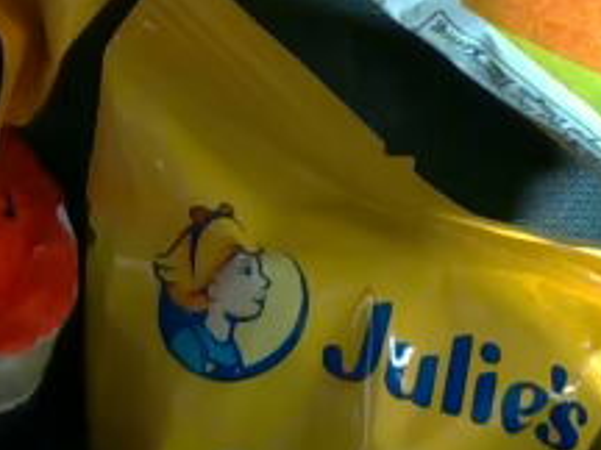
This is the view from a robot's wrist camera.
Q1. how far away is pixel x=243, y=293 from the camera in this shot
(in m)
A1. 0.074

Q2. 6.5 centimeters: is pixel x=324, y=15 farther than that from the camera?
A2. Yep.

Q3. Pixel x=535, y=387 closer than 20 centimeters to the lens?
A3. Yep.

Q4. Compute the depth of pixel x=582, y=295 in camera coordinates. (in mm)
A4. 81

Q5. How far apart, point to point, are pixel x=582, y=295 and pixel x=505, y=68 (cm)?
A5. 2.1

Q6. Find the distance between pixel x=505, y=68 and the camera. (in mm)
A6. 80

